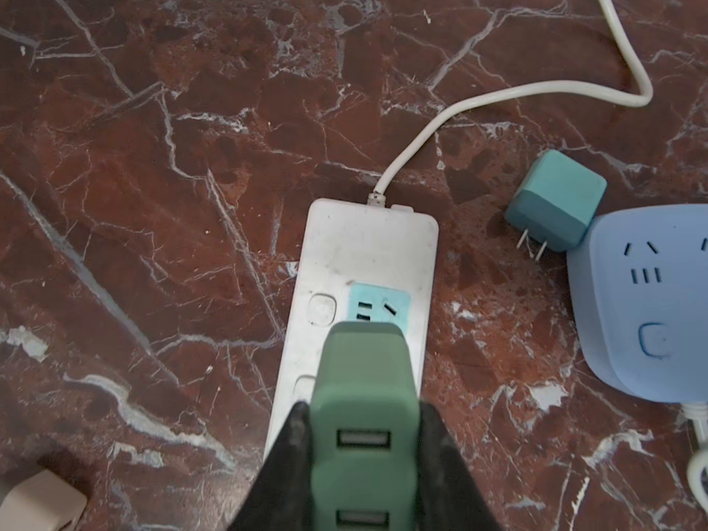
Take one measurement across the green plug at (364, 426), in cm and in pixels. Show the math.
Actual span ≈ 2.3 cm
Edge pixels: (311, 426), (419, 426)
Apparent span = 419 − 311 = 108 px
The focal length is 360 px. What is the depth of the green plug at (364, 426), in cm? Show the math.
Depth = focal length × actual span ÷ apparent span = 360 × 2.3 ÷ 108 = 7.7 cm
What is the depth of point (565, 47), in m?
0.265
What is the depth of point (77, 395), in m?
0.233
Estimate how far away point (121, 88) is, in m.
0.279
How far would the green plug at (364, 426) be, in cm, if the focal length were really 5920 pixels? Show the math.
Depth = focal length × actual span ÷ apparent span = 5920 × 2.3 ÷ 108 = 126.1 cm
